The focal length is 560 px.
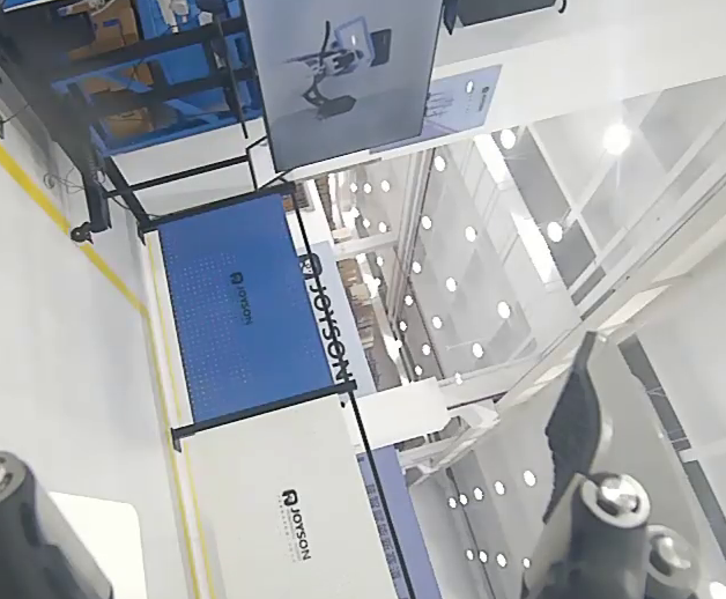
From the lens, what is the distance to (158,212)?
3.67 m

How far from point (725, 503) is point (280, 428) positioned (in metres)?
4.73

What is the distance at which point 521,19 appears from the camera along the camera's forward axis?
3.23m

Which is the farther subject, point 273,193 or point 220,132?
point 273,193

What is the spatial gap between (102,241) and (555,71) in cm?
287.7

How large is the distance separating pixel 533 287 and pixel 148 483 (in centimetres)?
519.2

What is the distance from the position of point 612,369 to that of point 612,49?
3986 mm

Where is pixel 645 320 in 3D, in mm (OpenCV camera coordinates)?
(3094, 237, 6273)

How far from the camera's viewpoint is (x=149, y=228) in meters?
3.66

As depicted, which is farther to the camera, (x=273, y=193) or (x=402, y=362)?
(x=402, y=362)

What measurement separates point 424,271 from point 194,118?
187.00 inches

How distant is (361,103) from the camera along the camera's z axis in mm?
2668

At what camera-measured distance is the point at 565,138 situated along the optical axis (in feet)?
18.98

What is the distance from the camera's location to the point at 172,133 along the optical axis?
2974mm

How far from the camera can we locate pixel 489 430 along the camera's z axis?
26.076ft

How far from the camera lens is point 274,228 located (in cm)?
368.9

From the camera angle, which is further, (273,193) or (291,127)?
(273,193)

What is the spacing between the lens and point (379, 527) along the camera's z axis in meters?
3.05

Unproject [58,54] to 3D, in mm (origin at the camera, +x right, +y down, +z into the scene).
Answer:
(-1241, -1003, 2164)

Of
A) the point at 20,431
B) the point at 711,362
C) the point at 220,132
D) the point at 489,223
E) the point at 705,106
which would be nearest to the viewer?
the point at 20,431

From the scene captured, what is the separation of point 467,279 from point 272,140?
5.00m

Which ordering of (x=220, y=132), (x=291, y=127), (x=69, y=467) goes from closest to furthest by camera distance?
(x=69, y=467), (x=291, y=127), (x=220, y=132)

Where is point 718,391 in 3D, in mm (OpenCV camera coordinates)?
(3411, 882, 5472)
